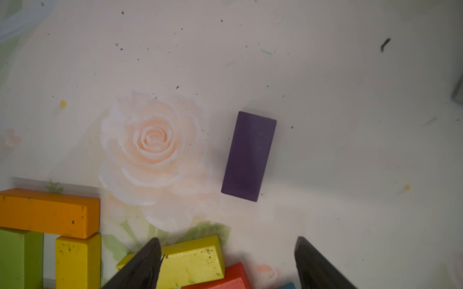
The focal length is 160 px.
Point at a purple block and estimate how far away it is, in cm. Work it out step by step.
Position in the image: (249, 156)
Edges: (229, 152), (267, 161)
Apparent size = √((267 - 229)² + (161 - 152)²) = 39 px
Actual size ≈ 3.0 cm
Distance = focal length × actual size / apparent size = 160 × 3.0 / 39 = 12.3 cm
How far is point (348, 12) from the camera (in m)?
0.126
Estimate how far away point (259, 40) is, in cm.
13.2
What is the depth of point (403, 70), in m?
0.126
